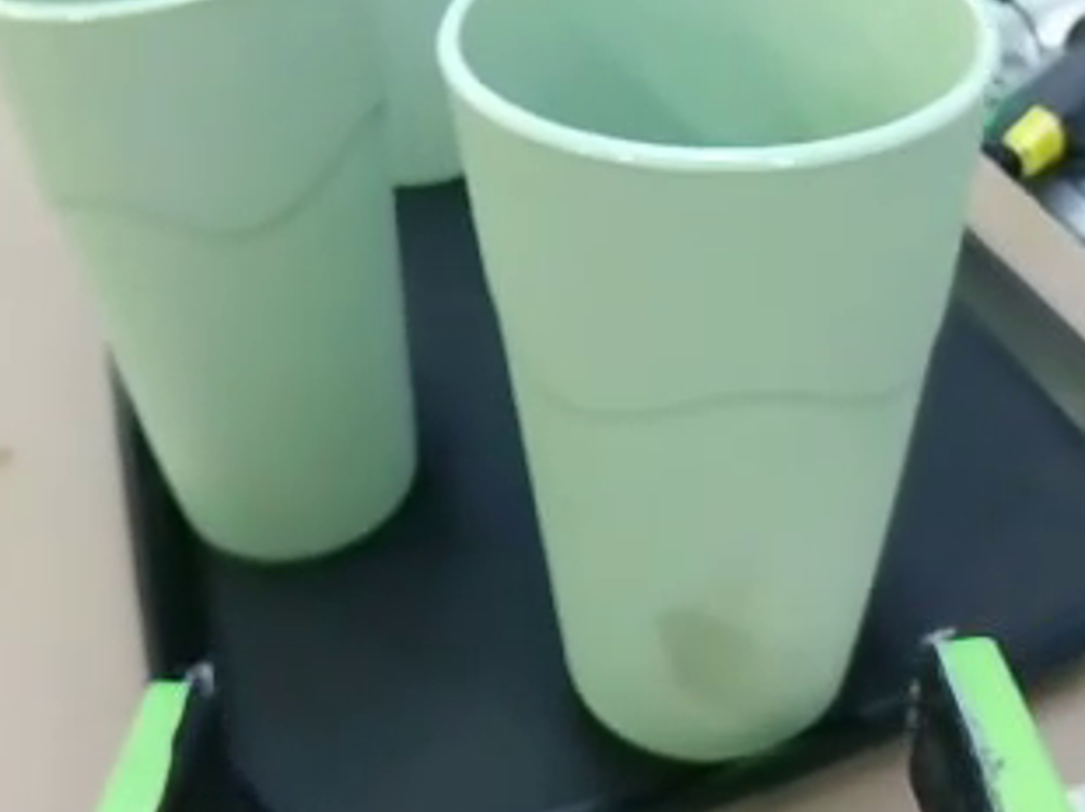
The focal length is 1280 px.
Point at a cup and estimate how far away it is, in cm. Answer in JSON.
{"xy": [715, 110], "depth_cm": 24.0}
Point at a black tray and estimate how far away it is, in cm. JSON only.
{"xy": [421, 757], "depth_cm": 26.9}
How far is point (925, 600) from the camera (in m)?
0.288
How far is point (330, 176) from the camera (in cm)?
24.9
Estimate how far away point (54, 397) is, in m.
0.382
